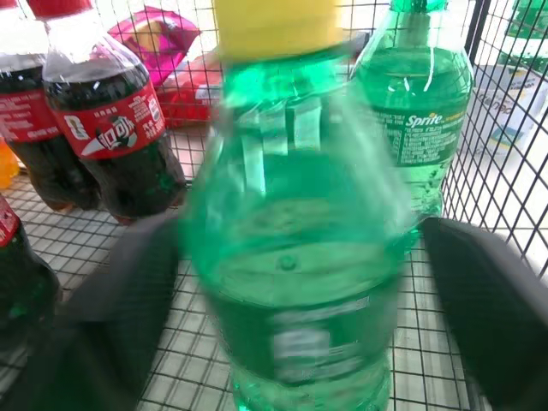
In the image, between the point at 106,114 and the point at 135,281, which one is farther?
the point at 106,114

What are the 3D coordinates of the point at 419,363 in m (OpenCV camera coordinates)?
(0.077, 0.084, 0.174)

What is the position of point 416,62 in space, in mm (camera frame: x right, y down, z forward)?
(75, -72, 172)

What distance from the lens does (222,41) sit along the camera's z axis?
0.064m

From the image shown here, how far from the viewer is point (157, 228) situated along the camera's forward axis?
0.078 metres

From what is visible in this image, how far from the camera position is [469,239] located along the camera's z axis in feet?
0.239

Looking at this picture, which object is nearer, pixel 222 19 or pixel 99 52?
pixel 222 19

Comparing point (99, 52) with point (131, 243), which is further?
point (99, 52)

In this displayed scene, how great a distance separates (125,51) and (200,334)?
0.183 m

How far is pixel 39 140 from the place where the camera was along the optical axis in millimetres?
243

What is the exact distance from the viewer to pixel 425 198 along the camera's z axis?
8.29 inches

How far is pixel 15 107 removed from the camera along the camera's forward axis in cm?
22.6

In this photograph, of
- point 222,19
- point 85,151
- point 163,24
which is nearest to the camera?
point 222,19

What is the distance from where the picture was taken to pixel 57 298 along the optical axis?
194 mm

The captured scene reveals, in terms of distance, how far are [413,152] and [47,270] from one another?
0.217 meters

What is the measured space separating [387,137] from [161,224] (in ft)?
0.475

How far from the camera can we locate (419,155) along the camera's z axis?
0.614 ft

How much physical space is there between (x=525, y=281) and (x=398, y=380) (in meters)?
0.133

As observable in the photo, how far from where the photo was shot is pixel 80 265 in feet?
0.850

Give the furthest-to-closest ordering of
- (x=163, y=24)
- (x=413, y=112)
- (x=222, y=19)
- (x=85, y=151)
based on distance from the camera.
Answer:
(x=163, y=24) > (x=85, y=151) > (x=413, y=112) > (x=222, y=19)

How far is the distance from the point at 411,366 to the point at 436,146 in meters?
0.119

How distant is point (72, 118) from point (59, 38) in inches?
1.83

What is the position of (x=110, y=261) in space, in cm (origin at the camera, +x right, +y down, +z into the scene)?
(-3.2, 1.1, 6.6)
